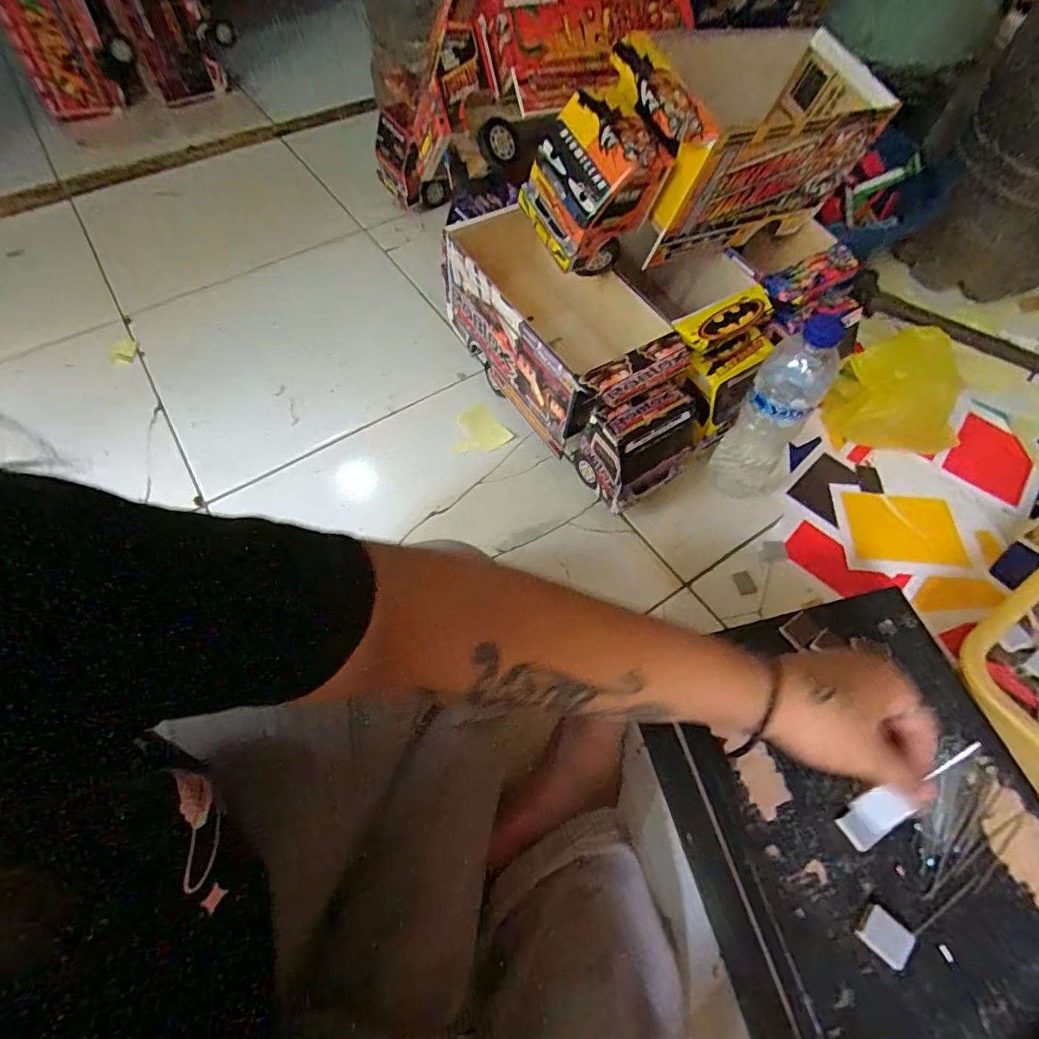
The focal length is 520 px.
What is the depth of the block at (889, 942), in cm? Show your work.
Edge pixels: (862, 918), (909, 959)
True span ~ 3.6 cm
Apparent span = sqrt((909 - 862)**2 + (959 - 918)**2) = 62 px
Depth = focal length * true span / apparent span = 520 * 3.6 / 62 = 30.2 cm
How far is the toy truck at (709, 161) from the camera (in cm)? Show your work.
Edge pixels: (538, 145), (878, 137)
True span ~ 33.7 cm
Apparent span = sqrt((878 - 538)**2 + (145 - 137)**2) = 340 px
Depth = focal length * true span / apparent span = 520 * 33.7 / 340 = 51.5 cm
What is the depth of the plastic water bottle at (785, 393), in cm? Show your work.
Edge pixels: (831, 314), (733, 497)
True span ~ 21.5 cm
Apparent span = sqrt((831 - 733)**2 + (497 - 314)**2) = 208 px
Depth = focal length * true span / apparent span = 520 * 21.5 / 208 = 53.8 cm
